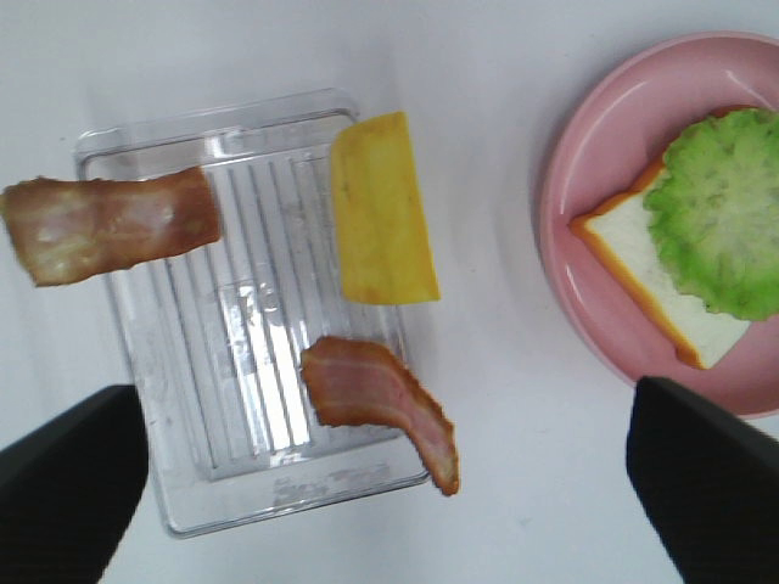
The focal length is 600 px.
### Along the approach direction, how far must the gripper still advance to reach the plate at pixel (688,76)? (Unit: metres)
0.251m

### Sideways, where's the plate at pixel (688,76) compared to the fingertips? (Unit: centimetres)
right 17.2cm

